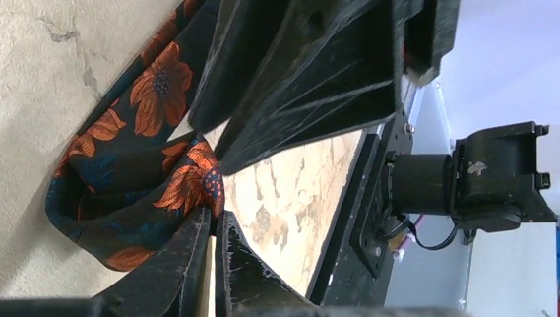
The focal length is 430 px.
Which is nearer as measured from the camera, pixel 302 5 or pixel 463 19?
pixel 302 5

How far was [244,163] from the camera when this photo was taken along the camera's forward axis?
0.180 metres

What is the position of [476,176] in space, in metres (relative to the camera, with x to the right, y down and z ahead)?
(0.171, 0.016, 0.393)

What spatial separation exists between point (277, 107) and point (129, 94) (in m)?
0.068

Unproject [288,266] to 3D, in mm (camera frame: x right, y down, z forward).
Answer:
(5, 78, 313)

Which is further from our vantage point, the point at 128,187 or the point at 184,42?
the point at 184,42

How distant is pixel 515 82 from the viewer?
651 mm

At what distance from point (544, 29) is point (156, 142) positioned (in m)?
0.582

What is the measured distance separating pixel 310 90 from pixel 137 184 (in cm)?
7.3

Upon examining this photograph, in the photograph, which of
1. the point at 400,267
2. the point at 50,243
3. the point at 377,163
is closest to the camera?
the point at 50,243

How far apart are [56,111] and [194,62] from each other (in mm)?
72

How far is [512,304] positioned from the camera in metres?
2.436

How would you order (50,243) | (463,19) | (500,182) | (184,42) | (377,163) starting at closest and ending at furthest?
1. (50,243)
2. (184,42)
3. (500,182)
4. (377,163)
5. (463,19)

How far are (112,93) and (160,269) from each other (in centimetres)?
11.1

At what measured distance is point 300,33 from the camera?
13.7 cm

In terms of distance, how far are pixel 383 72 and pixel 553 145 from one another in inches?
10.67

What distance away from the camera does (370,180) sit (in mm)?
436

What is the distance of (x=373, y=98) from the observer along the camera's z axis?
17.5 cm

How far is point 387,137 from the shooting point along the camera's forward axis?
473 mm

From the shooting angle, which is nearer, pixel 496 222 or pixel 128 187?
pixel 128 187

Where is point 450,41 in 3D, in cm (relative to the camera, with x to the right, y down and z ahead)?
(6.1, -4.2, 16.0)

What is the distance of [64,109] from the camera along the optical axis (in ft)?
0.525

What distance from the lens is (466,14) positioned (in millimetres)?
602
